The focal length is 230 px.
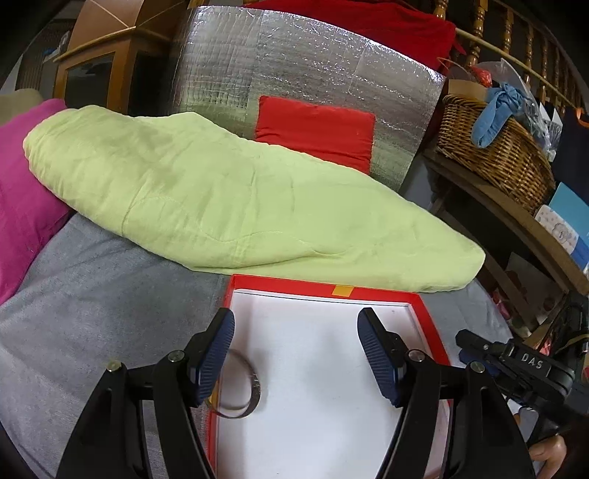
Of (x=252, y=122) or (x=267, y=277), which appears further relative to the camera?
(x=252, y=122)

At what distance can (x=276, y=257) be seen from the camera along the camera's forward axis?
28.7 cm

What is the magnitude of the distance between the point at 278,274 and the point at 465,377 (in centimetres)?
25.1

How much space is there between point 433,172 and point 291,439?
107.2 centimetres

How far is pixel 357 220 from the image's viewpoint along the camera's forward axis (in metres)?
0.348

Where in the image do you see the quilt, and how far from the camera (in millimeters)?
[221,206], 272 millimeters

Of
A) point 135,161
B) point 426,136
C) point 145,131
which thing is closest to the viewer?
point 135,161

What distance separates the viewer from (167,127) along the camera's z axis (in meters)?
0.375

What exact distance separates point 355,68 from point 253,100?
1.271 ft

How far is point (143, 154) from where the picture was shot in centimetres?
25.0

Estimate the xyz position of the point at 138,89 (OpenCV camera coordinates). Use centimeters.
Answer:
(-52.9, -55.6, 47.2)

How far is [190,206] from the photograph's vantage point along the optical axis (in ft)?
0.822

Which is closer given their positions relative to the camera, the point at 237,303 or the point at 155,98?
the point at 237,303

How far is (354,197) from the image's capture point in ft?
1.208

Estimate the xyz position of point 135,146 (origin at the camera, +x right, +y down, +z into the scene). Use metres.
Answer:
(-0.236, -0.158, 0.247)

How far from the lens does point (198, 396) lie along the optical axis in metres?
0.061

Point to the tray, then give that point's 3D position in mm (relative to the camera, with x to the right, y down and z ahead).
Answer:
[317,286], at (28, 41, 275)

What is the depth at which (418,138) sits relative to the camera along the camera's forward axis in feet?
2.327

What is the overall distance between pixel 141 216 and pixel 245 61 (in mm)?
704

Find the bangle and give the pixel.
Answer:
(241, 387)
